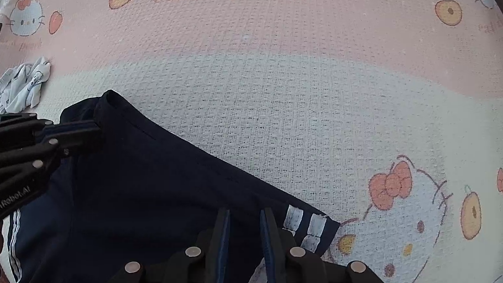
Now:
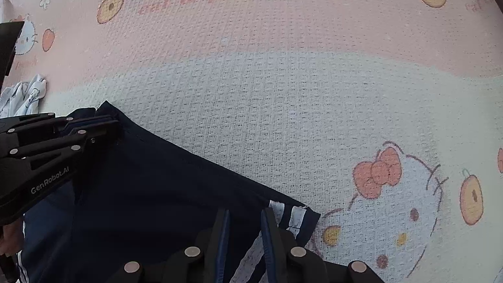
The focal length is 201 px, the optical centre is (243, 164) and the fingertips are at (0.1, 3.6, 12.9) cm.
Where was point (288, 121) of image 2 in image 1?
[310, 128]
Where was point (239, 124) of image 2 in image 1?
[261, 127]
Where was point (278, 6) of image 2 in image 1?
[300, 8]
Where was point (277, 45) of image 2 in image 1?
[299, 49]
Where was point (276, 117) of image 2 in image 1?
[298, 123]
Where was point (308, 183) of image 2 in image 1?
[327, 191]
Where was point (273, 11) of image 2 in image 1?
[295, 13]
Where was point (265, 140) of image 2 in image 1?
[287, 145]
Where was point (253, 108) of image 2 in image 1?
[275, 111]
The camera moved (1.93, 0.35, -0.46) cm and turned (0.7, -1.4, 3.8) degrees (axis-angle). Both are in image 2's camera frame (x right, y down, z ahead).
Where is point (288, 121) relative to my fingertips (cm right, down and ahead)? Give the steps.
In image 1: (310, 128)
Lens distortion: small
Without the rotation = (310, 128) rotated by (-0.7, 1.4, -3.8) degrees = (313, 126)
Parallax in x = 313 - 288 = 25 px
Pixels from centre = 313 - 243 = 70 px
Depth = (focal length * move right - pixels from centre * move ahead) / parallax = (201 * 1.93 - 70 * (-0.46)) / 25 = (387.93 - (-32.2)) / 25 = 420.13 / 25 = 16.8 cm
Right of the camera ≈ 3.9 cm
Down from the camera ≈ -3.7 cm
From the fingertips = (right, down, depth) - fingertips = (3.9, -3.7, 16.8) - (0.1, 3.6, 12.9) = (3.8, -7.3, 3.9) cm
Is that point where the fingertips would close? no
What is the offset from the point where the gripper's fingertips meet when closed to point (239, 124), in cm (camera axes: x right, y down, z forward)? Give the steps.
In image 1: (261, 127)
Lens distortion: small
Without the rotation = (261, 127) rotated by (-0.7, 1.4, -3.8) degrees = (263, 128)
Parallax in x = 263 - 239 = 24 px
Pixels from centre = 263 - 243 = 20 px
Depth = (focal length * move right - pixels from centre * move ahead) / parallax = (201 * 1.93 - 20 * (-0.46)) / 24 = (387.93 - (-9.2)) / 24 = 397.13 / 24 = 16.5 cm
Right of the camera = (x - centre x) * depth / focal length = (239 - 243) * 16.5 / 201 = -0.3 cm
Down from the camera = (y - centre y) * depth / focal length = (124 - 164) * 16.5 / 201 = -3.3 cm
From the fingertips = (right, down, depth) - fingertips = (-0.3, -3.3, 16.5) - (0.1, 3.6, 12.9) = (-0.4, -6.9, 3.6) cm
Is that point where the fingertips would close? no
